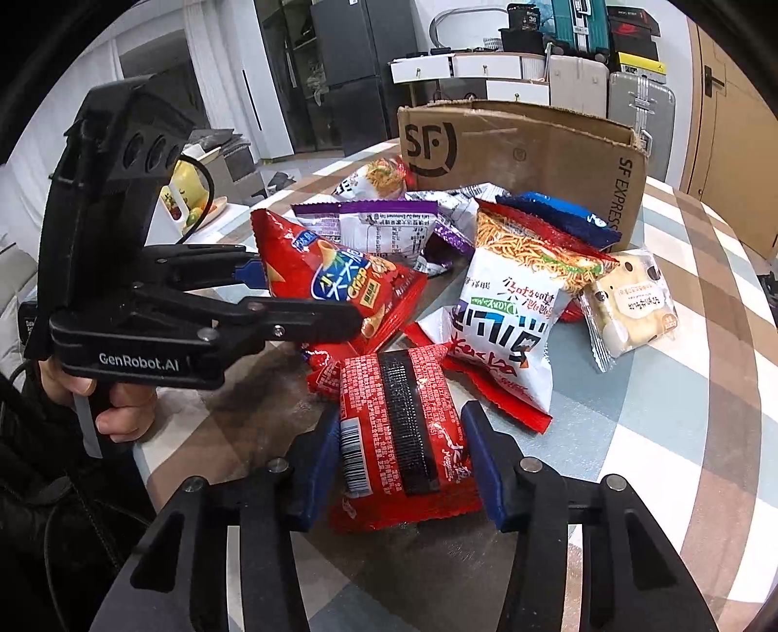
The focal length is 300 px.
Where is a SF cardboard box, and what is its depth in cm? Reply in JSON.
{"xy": [587, 161], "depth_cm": 13.3}
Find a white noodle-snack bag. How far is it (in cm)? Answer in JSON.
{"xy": [522, 282], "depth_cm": 11.5}
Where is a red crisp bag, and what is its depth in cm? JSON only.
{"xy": [403, 446], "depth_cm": 8.9}
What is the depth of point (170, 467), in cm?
12.4
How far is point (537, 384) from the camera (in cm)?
11.7
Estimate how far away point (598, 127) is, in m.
0.198
